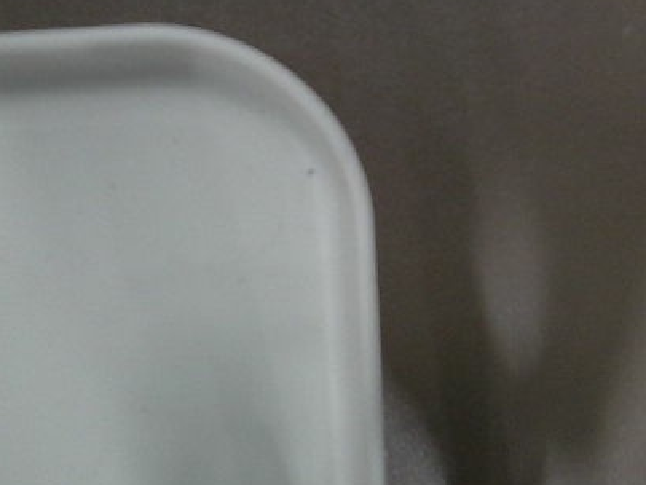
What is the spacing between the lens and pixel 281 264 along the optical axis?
0.434 ft

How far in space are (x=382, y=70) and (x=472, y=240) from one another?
36 millimetres

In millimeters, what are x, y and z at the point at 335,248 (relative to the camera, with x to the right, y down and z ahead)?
(2, 1, 131)

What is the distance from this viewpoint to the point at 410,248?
0.137 metres

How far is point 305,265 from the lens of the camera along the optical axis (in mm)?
132

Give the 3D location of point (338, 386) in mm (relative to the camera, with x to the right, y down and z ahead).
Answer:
(3, 26, 136)

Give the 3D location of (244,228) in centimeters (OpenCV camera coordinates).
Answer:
(-1.4, -0.2, 13.1)

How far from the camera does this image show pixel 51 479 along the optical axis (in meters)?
0.138

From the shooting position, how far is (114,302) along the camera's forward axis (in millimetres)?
132

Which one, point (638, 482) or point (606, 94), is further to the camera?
point (638, 482)

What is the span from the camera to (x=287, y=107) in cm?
12.6

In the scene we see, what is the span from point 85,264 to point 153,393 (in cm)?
2.6

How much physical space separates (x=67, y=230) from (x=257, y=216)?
0.108 ft

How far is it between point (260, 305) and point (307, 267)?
11 mm

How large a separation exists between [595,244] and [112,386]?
0.093 metres

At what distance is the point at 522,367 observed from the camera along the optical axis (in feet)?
0.474

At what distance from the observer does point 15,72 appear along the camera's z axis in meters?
0.122

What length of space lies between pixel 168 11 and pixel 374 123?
0.132 ft

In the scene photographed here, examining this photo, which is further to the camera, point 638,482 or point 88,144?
point 638,482

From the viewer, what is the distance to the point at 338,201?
130mm
